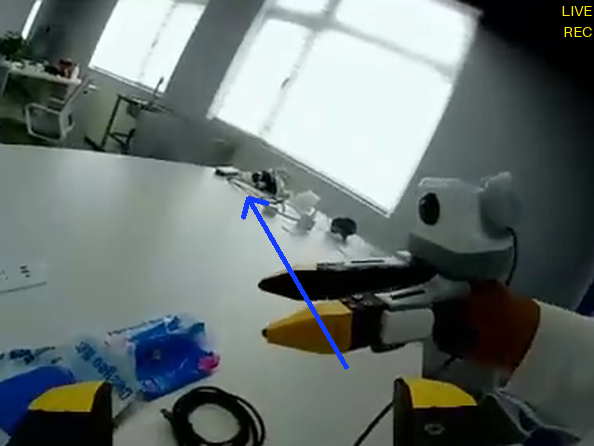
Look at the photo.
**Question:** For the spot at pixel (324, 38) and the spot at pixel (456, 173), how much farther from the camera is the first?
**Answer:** Approx. 0.32 meters

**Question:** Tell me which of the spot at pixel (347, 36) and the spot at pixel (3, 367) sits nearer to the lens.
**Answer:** The spot at pixel (3, 367)

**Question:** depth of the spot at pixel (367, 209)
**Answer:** Approx. 2.28 meters

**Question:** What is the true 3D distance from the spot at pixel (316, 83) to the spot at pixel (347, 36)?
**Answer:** Approx. 0.48 meters

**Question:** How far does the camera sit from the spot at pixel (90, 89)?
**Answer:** Approx. 2.56 meters

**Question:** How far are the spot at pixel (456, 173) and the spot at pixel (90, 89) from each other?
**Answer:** Approx. 3.26 meters

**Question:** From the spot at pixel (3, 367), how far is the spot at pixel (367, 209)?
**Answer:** Approx. 2.23 meters

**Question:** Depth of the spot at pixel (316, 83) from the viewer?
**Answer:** Approx. 2.39 meters

